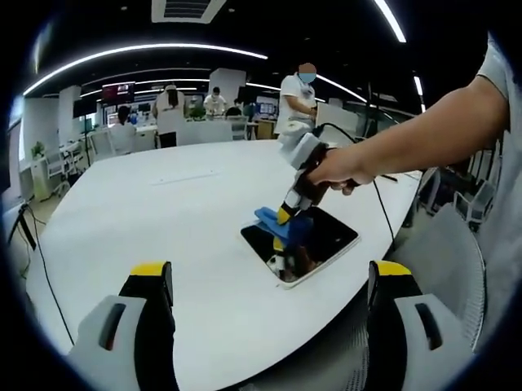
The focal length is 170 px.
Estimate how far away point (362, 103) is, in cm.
485.8
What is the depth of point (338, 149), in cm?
25.7
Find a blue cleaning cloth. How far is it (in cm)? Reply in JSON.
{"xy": [292, 232], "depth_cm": 32.3}
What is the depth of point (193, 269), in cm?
26.0
